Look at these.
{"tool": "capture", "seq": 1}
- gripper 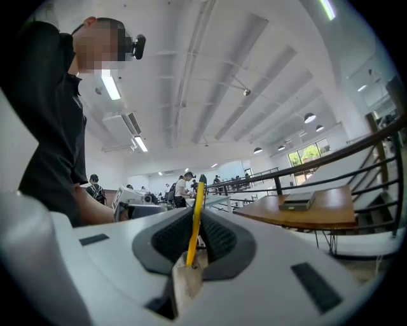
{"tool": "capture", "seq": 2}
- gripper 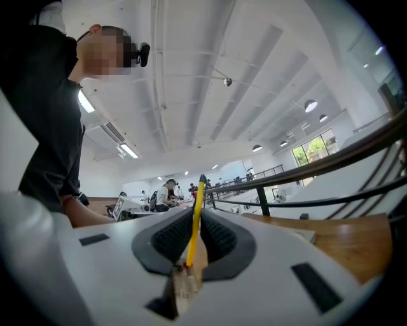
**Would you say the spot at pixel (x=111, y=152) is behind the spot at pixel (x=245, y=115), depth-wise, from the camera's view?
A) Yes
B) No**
B

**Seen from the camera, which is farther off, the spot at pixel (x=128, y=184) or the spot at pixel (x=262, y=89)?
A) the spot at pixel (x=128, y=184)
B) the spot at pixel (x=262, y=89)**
A

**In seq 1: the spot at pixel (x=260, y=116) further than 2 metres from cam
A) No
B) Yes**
B

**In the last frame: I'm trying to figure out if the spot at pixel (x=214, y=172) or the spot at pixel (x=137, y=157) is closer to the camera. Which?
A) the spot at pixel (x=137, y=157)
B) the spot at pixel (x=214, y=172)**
A

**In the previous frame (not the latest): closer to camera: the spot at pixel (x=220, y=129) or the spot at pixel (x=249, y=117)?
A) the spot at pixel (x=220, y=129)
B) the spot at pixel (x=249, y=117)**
B

